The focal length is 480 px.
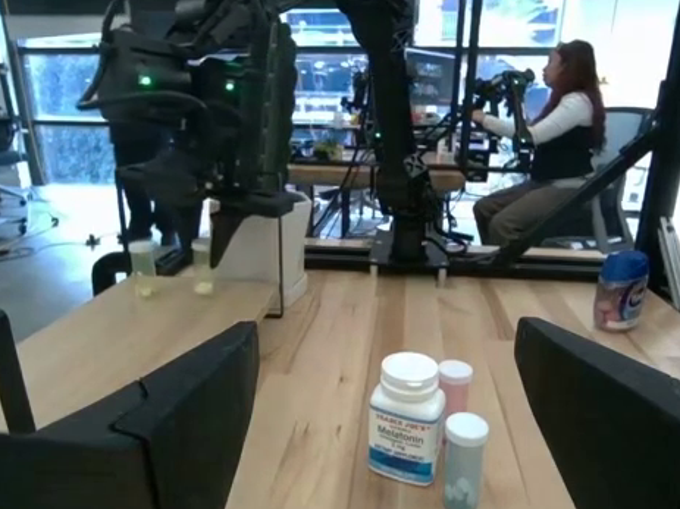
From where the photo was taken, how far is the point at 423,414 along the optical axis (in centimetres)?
31.0

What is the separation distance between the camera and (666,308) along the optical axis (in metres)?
0.630

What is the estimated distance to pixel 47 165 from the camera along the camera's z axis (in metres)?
4.584

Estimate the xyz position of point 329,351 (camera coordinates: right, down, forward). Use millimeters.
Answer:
(-11, 106, 519)

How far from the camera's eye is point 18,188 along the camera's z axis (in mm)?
4460

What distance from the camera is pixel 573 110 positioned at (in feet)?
6.940

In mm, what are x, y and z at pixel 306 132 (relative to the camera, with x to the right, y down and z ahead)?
(-165, -596, 2340)

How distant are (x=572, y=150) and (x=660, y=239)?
5.615ft

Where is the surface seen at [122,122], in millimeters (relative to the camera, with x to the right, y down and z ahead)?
(-192, -117, 421)

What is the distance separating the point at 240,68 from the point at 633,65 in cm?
411.6

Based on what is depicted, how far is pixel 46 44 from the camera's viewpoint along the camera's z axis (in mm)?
4350

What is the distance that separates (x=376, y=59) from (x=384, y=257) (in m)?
0.297

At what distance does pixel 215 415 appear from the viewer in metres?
0.079

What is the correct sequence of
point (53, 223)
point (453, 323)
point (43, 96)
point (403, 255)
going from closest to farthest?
1. point (453, 323)
2. point (403, 255)
3. point (53, 223)
4. point (43, 96)

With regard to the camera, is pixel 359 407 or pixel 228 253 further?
pixel 228 253

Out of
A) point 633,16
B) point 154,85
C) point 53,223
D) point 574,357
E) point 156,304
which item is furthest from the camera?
point 53,223

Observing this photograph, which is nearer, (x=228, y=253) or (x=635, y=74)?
(x=228, y=253)

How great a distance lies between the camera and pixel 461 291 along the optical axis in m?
0.689

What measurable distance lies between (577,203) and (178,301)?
22.80 inches

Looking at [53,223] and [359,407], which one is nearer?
[359,407]

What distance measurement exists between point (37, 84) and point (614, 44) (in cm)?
501.7

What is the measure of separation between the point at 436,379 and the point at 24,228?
14.077ft

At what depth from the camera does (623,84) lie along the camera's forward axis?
3678mm
